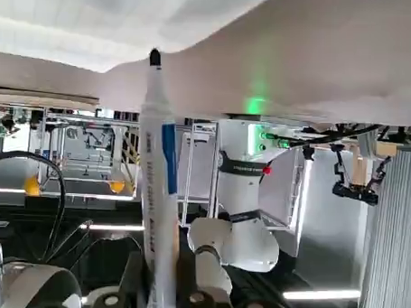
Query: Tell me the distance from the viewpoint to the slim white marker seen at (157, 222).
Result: About 13.4 centimetres
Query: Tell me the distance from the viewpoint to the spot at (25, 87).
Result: About 64.3 centimetres
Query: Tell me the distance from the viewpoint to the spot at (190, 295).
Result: About 11.2 centimetres
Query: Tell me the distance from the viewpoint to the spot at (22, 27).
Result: About 17.0 centimetres
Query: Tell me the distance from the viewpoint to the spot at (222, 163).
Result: About 89.2 centimetres
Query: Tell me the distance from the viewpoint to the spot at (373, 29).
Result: About 16.3 centimetres
